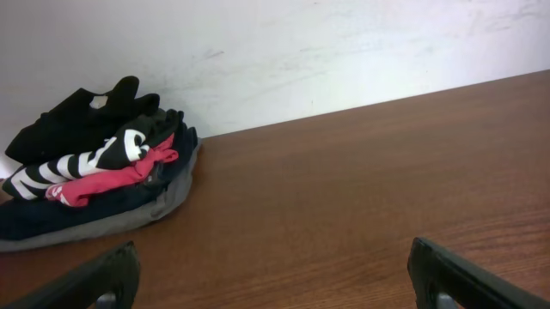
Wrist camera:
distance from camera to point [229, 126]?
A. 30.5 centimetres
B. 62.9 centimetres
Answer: B. 62.9 centimetres
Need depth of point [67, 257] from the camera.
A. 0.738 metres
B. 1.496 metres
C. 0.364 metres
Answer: C. 0.364 metres
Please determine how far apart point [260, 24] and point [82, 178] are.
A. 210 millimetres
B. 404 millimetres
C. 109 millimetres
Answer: B. 404 millimetres
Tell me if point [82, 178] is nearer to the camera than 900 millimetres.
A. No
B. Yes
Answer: B. Yes
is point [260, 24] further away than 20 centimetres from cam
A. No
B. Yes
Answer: B. Yes
